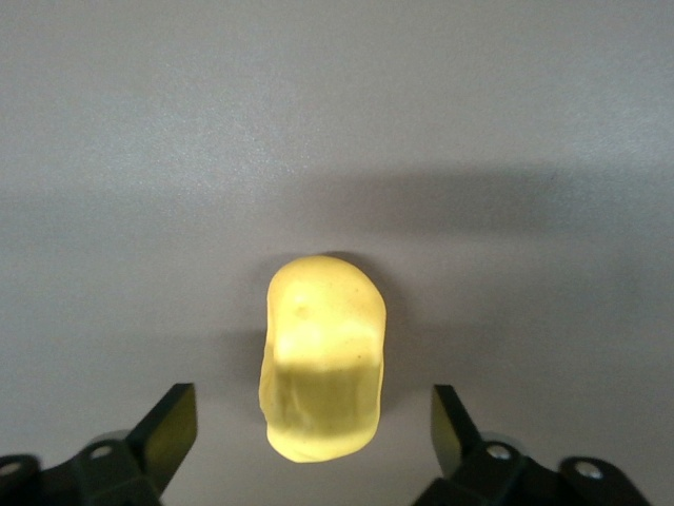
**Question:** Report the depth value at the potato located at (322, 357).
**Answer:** 6.3 inches

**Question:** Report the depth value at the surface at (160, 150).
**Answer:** 7.7 inches

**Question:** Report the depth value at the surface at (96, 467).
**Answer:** 3.9 inches

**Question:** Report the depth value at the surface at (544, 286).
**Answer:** 7.7 inches

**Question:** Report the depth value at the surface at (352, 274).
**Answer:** 6.7 inches

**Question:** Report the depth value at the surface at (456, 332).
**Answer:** 7.9 inches

